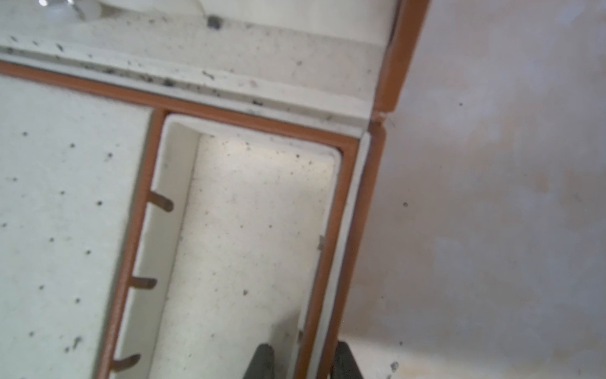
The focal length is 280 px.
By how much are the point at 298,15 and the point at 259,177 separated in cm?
4.8

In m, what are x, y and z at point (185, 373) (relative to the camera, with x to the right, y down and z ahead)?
(-0.039, 0.057, 0.093)

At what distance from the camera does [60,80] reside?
84mm

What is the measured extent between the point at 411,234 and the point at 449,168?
3.2 centimetres

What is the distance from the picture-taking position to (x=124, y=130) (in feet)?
0.272

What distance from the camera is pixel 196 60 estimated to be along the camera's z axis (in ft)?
0.246

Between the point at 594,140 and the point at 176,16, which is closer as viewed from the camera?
the point at 176,16

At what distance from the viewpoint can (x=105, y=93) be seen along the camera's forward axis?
82mm

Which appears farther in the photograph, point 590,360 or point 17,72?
point 590,360

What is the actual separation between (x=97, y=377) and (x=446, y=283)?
0.438ft

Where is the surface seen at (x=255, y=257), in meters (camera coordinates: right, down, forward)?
(-0.016, 0.021, 0.094)

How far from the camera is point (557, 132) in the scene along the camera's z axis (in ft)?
0.399

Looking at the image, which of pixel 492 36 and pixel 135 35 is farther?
pixel 492 36

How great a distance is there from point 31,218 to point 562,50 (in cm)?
21.1

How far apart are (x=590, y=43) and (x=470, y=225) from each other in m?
0.087

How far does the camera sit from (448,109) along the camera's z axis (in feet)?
0.420

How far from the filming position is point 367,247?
131 mm

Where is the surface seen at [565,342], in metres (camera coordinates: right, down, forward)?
(0.110, 0.059, 0.119)

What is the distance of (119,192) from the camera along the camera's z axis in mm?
83

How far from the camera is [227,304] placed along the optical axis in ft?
0.305

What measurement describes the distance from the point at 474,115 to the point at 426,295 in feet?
0.256
